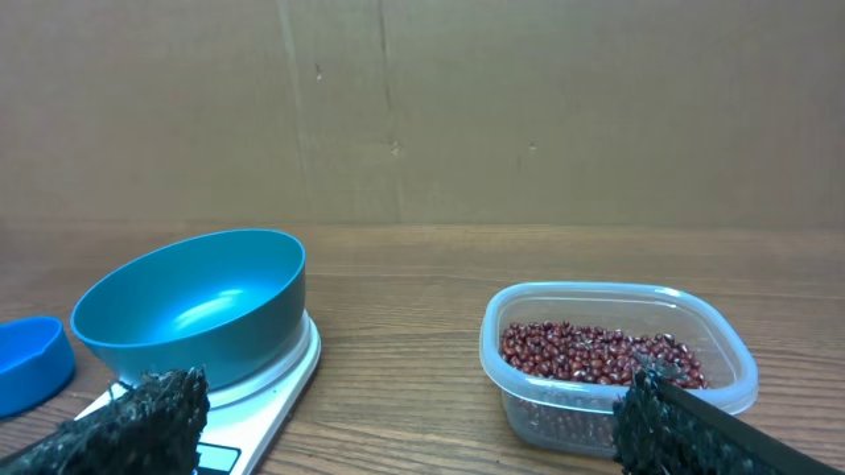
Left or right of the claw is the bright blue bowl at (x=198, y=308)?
left
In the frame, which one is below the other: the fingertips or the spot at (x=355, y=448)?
the spot at (x=355, y=448)
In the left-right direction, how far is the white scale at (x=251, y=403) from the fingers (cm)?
12 centimeters to the left
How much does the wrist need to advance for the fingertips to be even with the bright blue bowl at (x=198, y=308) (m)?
0.26 meters
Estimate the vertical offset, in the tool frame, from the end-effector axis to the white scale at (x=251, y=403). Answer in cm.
17 centimeters down
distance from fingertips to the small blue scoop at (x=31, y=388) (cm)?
42 centimeters
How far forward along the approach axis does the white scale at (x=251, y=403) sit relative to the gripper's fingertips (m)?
0.16 meters
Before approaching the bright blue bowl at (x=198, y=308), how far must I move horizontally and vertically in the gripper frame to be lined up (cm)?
21 centimeters to the left, then 15 centimeters down
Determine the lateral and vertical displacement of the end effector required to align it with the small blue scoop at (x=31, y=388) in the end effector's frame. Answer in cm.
32 centimeters to the left, then 19 centimeters down
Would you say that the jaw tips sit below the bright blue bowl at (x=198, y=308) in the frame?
yes
